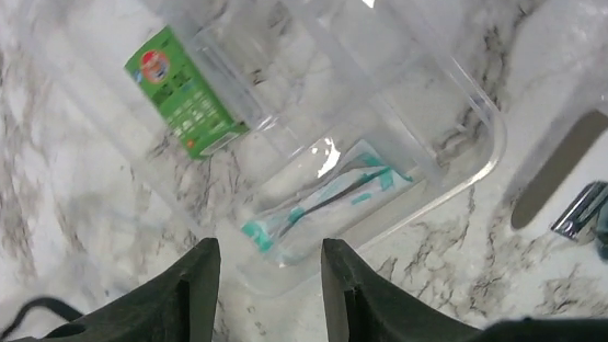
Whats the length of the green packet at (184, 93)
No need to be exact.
Roughly 0.06 metres.
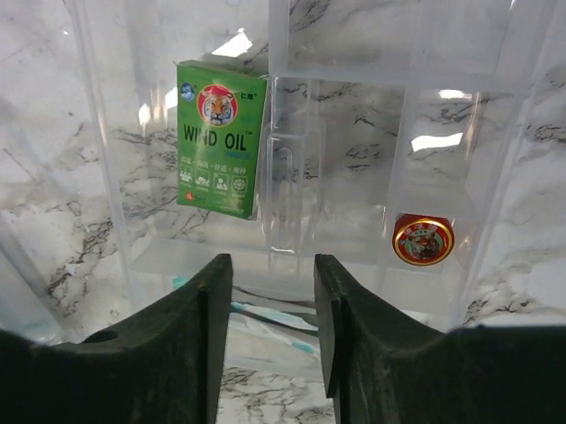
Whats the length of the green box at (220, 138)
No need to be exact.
Roughly 0.05 metres.
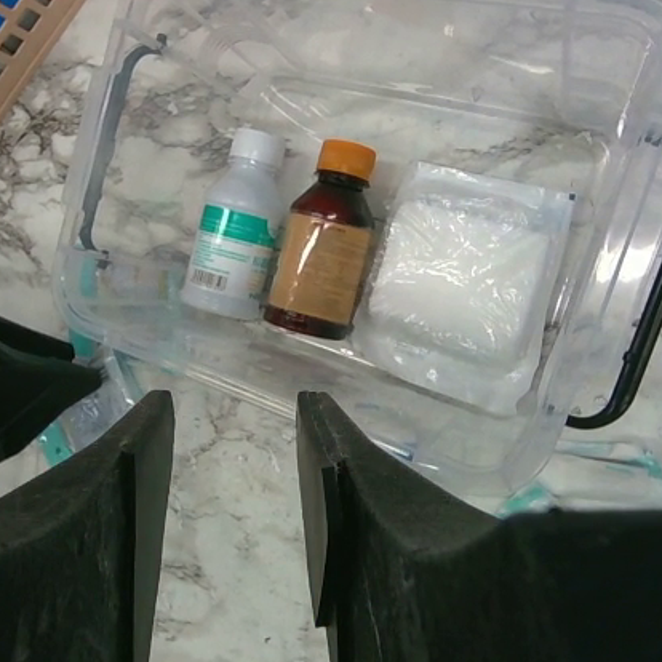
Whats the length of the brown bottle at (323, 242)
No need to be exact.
Roughly 0.10 metres.
